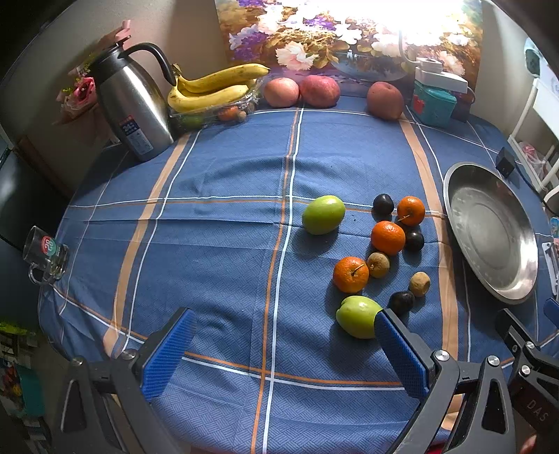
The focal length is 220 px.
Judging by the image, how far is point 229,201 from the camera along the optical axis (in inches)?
11.16

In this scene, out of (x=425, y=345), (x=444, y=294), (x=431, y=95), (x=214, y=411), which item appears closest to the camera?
(x=425, y=345)

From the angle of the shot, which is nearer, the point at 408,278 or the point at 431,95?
the point at 408,278

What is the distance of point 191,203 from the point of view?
292 mm

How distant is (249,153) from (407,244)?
266mm

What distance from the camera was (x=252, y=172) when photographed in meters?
0.301

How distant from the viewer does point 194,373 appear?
0.631 feet

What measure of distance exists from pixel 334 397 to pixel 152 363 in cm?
18.1

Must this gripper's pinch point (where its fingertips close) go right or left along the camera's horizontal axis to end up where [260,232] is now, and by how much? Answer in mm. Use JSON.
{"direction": "left", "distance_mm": 26}

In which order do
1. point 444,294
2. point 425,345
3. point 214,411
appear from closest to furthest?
point 425,345
point 214,411
point 444,294

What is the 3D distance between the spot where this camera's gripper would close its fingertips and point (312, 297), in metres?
0.096

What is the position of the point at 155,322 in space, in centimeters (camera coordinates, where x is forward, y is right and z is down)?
(22.3, -15.9, 9.6)

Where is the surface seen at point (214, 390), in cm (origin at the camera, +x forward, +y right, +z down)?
(18.2, -7.3, 15.5)

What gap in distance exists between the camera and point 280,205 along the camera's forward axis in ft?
0.886

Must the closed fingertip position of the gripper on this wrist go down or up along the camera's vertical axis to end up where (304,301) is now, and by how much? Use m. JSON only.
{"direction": "down", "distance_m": 0.024}

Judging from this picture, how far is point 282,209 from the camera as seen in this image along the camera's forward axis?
0.876 feet

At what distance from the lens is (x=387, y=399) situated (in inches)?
6.21

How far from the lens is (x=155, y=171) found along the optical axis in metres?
0.343

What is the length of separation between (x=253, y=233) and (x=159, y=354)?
0.199 m

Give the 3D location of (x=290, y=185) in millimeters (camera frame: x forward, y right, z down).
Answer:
(281, 10, -80)

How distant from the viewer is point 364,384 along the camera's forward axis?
171 mm

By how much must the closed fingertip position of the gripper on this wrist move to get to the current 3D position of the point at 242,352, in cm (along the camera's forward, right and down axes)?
(7.1, -4.1, 7.6)

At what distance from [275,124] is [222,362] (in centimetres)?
37.9

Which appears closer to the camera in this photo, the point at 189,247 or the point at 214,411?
the point at 214,411

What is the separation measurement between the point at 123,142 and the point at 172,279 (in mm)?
328

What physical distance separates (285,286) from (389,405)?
0.176 metres

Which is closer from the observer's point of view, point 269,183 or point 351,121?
point 269,183
